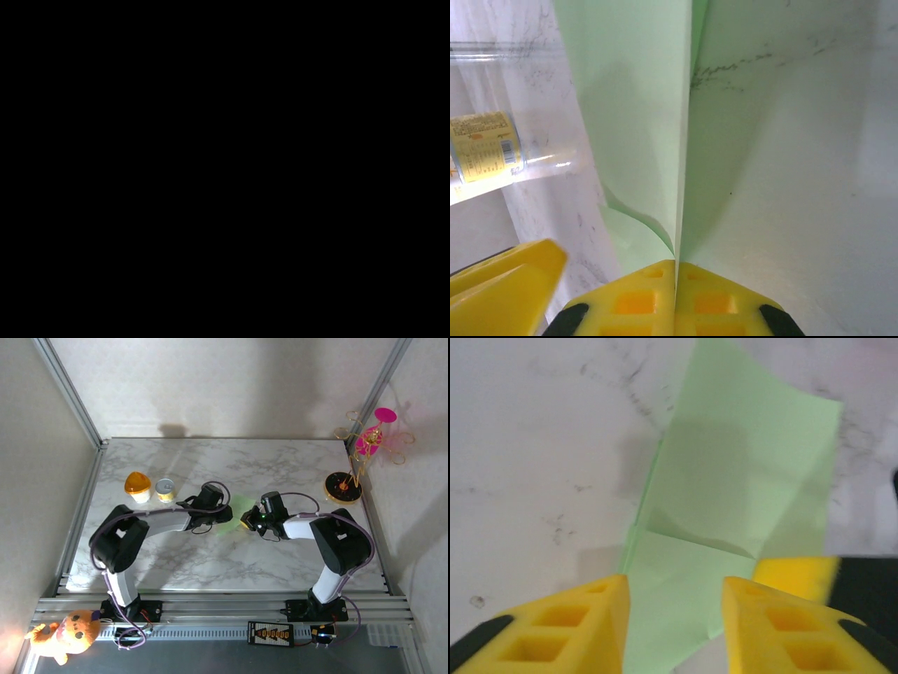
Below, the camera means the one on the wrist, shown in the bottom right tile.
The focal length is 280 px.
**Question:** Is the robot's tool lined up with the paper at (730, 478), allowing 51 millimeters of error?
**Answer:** yes

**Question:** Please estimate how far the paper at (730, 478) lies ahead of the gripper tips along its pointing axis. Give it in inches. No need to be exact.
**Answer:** 3 inches

